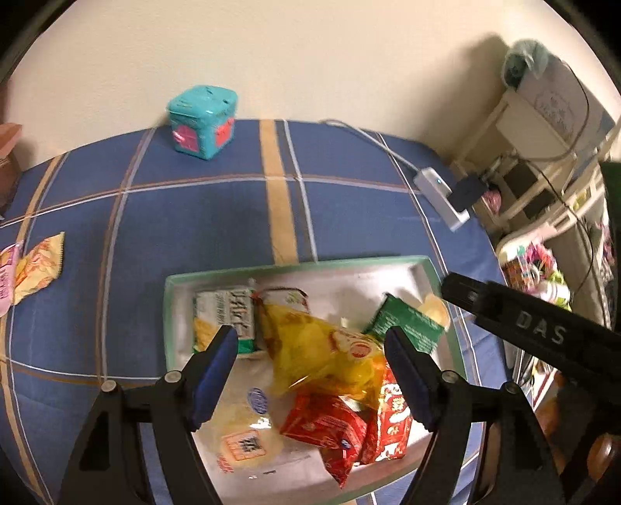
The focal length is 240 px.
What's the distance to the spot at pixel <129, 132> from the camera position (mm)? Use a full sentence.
Seen from the camera, the spot at pixel <129, 132> lies at a depth of 281 millimeters.
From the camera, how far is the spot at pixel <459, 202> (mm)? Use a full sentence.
The depth of the spot at pixel <459, 202> is 330 millimeters.
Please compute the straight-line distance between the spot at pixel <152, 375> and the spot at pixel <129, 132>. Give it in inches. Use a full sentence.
The estimated distance from the spot at pixel <129, 132> to the spot at pixel <152, 375> is 15.6 inches.
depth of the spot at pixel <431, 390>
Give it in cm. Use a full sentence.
Looking through the camera, the spot at pixel <431, 390> is about 6.2 centimeters away.
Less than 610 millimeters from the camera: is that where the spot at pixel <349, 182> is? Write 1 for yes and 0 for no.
1
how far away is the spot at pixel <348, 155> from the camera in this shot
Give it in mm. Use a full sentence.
The distance from the camera to the spot at pixel <348, 155> is 365 millimeters.
